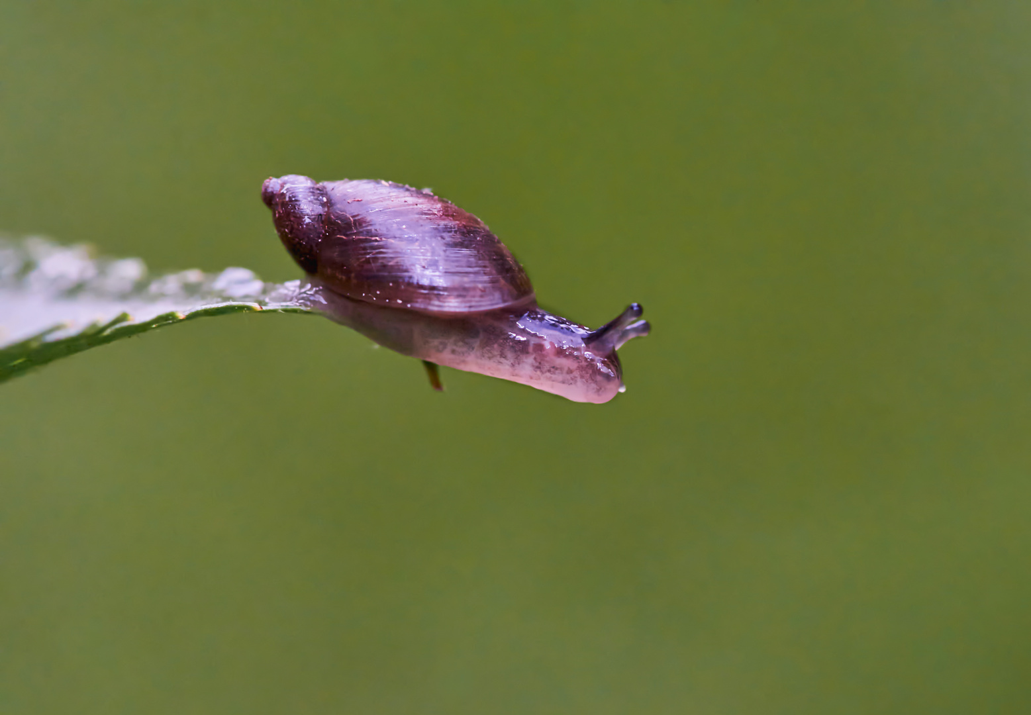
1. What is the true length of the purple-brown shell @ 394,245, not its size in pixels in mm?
Maybe 10 millimeters.
